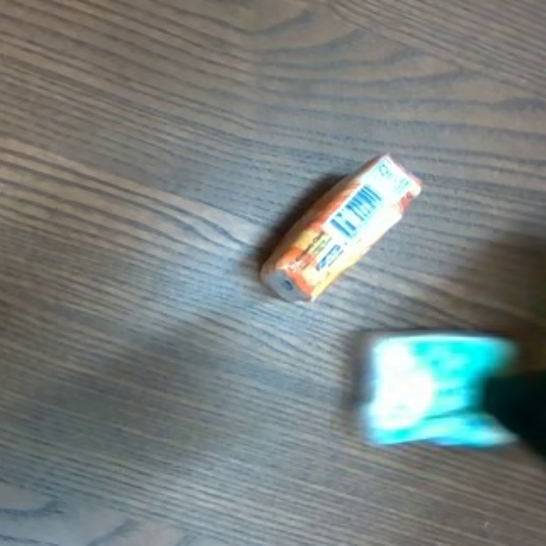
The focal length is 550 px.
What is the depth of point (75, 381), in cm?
27.6
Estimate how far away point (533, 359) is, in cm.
30.7
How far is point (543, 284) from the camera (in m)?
0.311
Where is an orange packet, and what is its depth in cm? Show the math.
Location: (354, 213)
Opposite edges: (315, 205), (363, 254)
Size in pixels = √((363 − 315)² + (254 − 205)²) = 69 px
Physical size ≈ 3.1 cm
Depth = focal length × physical size ÷ size in pixels = 550 × 3.1 ÷ 69 = 24.7 cm
